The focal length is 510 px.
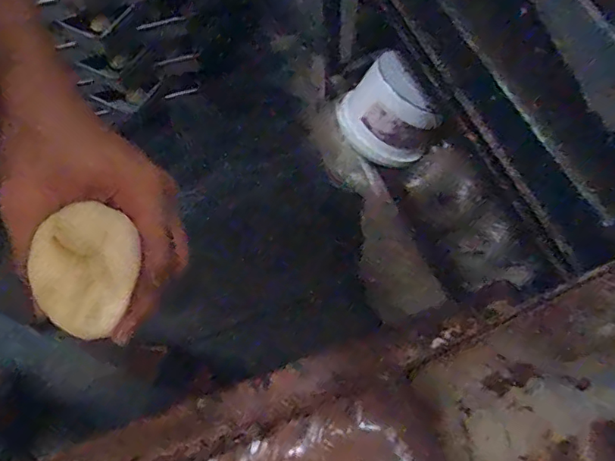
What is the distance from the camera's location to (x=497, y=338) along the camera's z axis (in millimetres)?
371

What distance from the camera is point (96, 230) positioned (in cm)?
25.9

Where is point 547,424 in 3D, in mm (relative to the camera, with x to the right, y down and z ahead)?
(163, 132, 345)

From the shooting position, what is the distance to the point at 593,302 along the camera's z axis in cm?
34.9

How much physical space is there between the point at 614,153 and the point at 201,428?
369mm

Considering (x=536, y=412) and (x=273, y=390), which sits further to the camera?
(x=273, y=390)

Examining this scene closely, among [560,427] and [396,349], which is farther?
[396,349]

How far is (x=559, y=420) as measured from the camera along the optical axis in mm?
342

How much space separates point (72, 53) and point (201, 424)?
0.939 feet

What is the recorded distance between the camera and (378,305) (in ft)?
1.33

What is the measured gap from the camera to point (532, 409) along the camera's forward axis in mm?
351

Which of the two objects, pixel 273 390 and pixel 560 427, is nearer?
pixel 560 427

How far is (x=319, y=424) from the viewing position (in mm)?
354

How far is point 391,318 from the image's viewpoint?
1.320ft

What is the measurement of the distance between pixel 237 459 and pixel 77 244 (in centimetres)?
19.4

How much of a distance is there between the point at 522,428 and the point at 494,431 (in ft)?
0.06

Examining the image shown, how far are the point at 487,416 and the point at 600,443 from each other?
7.0cm

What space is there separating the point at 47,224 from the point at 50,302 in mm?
40

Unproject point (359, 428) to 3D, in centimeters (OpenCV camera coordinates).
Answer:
(3.5, 13.5, 34.5)

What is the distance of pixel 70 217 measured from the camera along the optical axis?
25.9cm

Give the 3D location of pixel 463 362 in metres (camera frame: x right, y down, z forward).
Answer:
(0.116, 0.098, 0.379)
